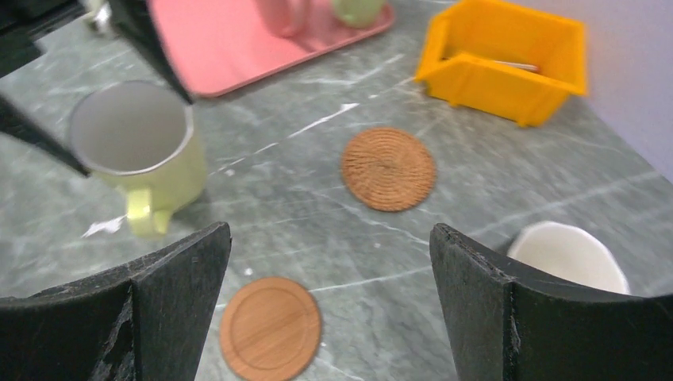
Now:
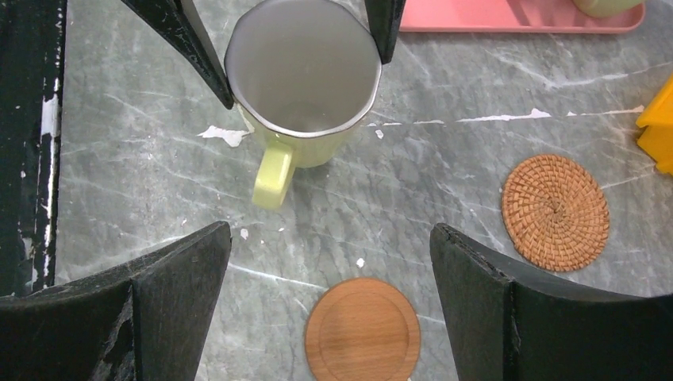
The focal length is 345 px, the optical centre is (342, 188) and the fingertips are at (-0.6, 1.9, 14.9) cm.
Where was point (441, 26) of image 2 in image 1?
[249, 78]
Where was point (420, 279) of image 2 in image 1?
[301, 263]
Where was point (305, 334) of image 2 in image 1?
[221, 346]
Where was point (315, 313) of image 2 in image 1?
[223, 325]
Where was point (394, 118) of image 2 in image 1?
[237, 157]
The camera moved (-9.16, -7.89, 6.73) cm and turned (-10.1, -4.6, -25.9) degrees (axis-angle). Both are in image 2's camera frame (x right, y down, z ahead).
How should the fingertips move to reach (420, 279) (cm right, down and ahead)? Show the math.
In image 1: (301, 263)
Lens distortion: small
Corrected for the turn = (301, 263) rotated by (10.1, 4.6, 25.9) degrees = (314, 184)
Shift in x = 314 - 420 = -106 px
Pixels from centre = 314 - 342 = -28 px
Depth = (focal length * move right - pixels from centre * move ahead) / shift = (345 * (-9.16) - (-28) * 6.73) / (-106) = (-3160.2 - (-188.44)) / (-106) = -2971.76 / (-106) = 28.0 cm
Right of the camera = (x - centre x) * depth / focal length = (420 - 342) * 28.0 / 345 = 6.3 cm
Down from the camera = (y - centre y) * depth / focal length = (279 - 188) * 28.0 / 345 = 7.4 cm
From the fingertips = (right, down, depth) - fingertips = (6.3, 7.4, 28.0) - (-0.6, 1.9, 14.9) = (6.9, 5.5, 13.1) cm
Between the fingers? no
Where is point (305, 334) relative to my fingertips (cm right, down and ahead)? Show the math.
In image 1: (221, 346)
Lens distortion: small
Corrected for the turn = (221, 346) rotated by (10.1, 4.6, 25.9) degrees = (216, 220)
Shift in y = 220 - 334 = -114 px
Pixels from centre = 220 - 188 = 32 px
Depth = (focal length * move down - pixels from centre * move ahead) / shift = (345 * (-7.89) - 32 * 6.73) / (-114) = (-2722.05 - 215.36) / (-114) = -2937.41 / (-114) = 25.8 cm
Right of the camera = (x - centre x) * depth / focal length = (305 - 342) * 25.8 / 345 = -2.8 cm
Down from the camera = (y - centre y) * depth / focal length = (334 - 188) * 25.8 / 345 = 10.9 cm
From the fingertips = (right, down, depth) - fingertips = (-2.8, 10.9, 25.8) - (-0.6, 1.9, 14.9) = (-2.2, 9.0, 10.9) cm
Between the fingers? no
